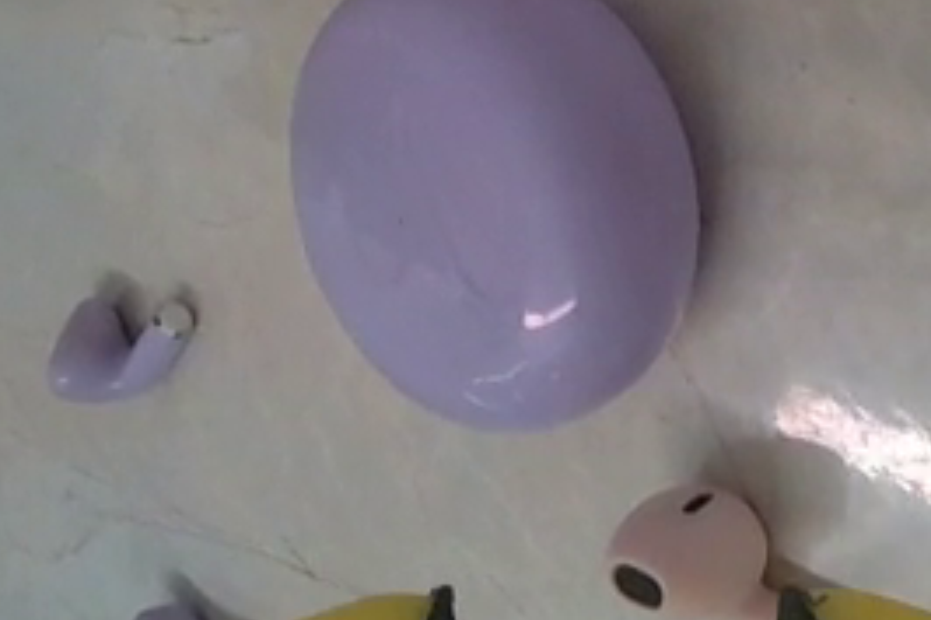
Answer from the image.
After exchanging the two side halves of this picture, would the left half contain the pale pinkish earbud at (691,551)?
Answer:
Yes
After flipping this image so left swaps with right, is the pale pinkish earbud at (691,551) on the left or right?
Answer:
Left
